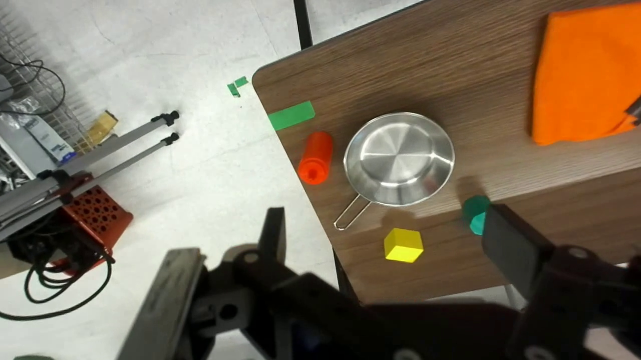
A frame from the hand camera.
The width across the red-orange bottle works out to thirty-three millimetres.
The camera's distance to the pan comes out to four hundred ninety millimetres.
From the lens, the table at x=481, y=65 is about four hundred twenty millimetres away.
